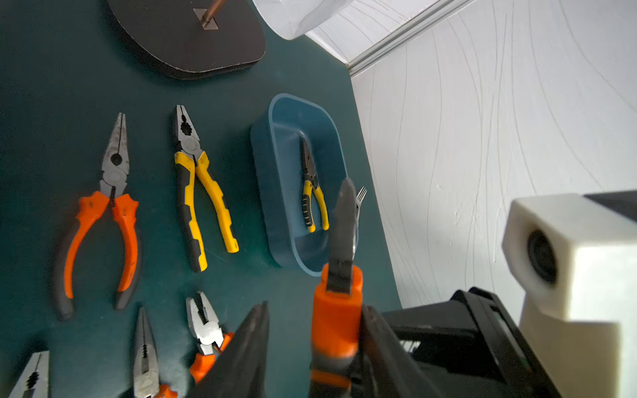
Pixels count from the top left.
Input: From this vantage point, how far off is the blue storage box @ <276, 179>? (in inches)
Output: 11.2 inches.
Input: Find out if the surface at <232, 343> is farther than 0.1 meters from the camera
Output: Nope.
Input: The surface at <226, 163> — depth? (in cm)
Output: 30.0 centimeters.
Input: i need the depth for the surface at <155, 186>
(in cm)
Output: 23.2 centimeters.
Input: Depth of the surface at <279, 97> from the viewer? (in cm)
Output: 30.7 centimeters.
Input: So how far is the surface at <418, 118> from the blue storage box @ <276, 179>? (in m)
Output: 0.486 meters.
